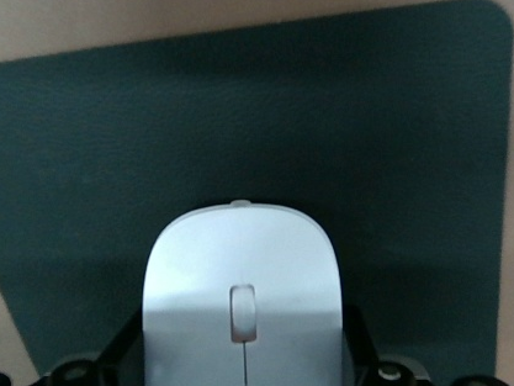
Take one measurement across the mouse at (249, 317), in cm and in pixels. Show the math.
Physical size ~ 5.5 cm
Endpoints: (143, 319), (341, 316)
Apparent size = sqrt((341 - 143)**2 + (319 - 316)**2) = 198 px
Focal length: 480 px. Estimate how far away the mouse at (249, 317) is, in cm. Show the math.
Depth = focal length * physical size / apparent size = 480 * 5.5 / 198 = 13.3 cm
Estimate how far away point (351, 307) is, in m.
0.150
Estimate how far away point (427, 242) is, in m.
0.149
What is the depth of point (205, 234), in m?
0.131
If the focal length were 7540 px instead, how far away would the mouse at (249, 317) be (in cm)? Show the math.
Depth = focal length * physical size / apparent size = 7540 * 5.5 / 198 = 209.4 cm
